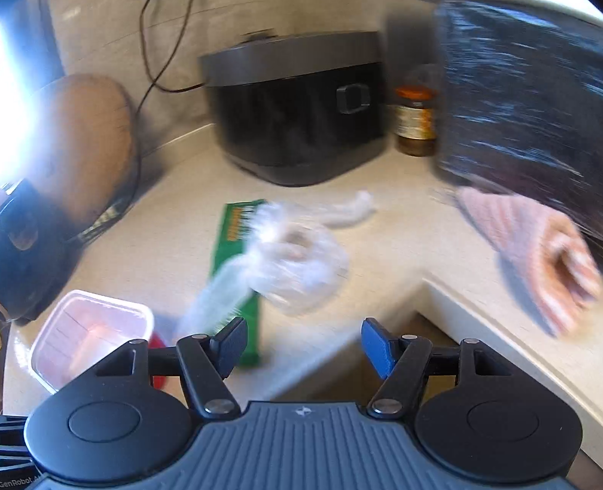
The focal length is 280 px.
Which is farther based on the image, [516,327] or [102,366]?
[516,327]

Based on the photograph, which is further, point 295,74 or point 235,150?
point 235,150

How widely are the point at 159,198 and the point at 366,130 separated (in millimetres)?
394

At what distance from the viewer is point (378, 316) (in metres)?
0.237

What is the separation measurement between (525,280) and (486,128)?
0.179 meters

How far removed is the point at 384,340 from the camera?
0.333 ft

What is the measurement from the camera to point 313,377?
21.3 centimetres

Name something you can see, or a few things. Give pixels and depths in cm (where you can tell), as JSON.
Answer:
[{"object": "black cooker", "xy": [300, 111], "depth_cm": 34.8}, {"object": "crumpled clear plastic bag", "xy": [293, 259]}, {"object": "black bag", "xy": [529, 92]}, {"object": "pink striped cloth", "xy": [536, 248], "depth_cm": 18.5}, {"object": "orange-lidded jar", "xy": [415, 119], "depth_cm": 41.2}, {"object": "green wrapper", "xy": [250, 330]}]

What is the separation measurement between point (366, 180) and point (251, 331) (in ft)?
0.921

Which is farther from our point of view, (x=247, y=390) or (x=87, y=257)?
(x=87, y=257)

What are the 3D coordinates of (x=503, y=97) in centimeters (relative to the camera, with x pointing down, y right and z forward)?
(-16.2, 21.7, 22.0)

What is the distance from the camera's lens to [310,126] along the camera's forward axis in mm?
363

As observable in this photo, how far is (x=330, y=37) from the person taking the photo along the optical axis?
0.293 meters

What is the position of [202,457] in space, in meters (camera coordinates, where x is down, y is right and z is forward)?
(0.036, -0.017, 0.037)

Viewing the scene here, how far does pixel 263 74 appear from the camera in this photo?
316 millimetres

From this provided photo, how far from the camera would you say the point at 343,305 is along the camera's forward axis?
0.255m

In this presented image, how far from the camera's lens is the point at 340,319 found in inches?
9.59

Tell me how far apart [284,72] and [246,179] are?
21.1 cm
